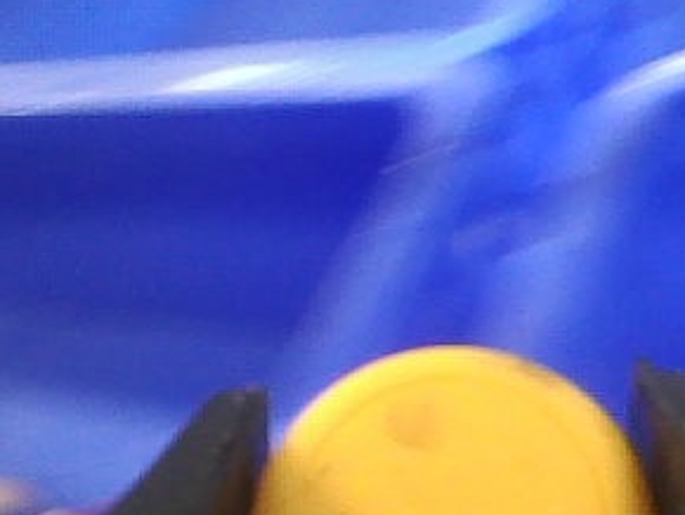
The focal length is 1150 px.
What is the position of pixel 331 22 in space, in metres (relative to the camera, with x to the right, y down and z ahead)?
(-0.007, -0.146, 0.712)

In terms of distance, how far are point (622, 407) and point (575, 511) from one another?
26.3 cm

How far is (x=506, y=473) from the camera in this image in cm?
10.0

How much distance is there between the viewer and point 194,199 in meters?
0.49

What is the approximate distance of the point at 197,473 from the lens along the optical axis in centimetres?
9.8

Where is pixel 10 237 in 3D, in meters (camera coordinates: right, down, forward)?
(-0.163, -0.011, 0.593)

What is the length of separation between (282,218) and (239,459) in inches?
14.67

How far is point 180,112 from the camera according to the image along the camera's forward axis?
1.450 ft

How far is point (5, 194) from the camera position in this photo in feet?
1.85

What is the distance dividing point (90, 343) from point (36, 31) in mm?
226

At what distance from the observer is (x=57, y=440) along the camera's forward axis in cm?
55.1

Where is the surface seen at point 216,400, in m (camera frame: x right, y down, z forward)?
(-0.012, 0.013, 0.113)

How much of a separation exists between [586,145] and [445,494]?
242mm

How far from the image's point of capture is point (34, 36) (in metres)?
0.72

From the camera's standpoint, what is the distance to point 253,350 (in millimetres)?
540

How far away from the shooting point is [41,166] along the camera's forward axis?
0.53 m

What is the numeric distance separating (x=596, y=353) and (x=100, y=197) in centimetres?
27.3

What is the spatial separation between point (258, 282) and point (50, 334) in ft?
0.49
